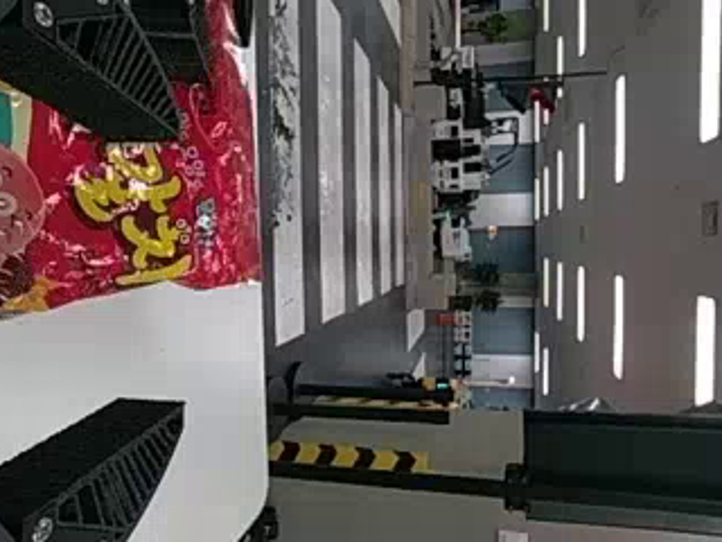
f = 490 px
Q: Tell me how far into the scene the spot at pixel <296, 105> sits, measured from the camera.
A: 2.81 m
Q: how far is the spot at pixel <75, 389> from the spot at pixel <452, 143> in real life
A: 9.06 m
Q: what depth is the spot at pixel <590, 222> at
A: 7.59 m
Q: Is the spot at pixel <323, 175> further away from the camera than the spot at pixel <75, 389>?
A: yes
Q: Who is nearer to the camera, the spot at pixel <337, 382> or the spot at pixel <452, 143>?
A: the spot at pixel <337, 382>
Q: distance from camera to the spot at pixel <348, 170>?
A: 3.88 m
